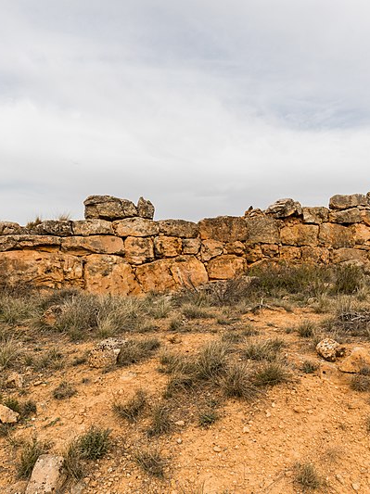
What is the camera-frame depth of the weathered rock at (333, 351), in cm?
409.4
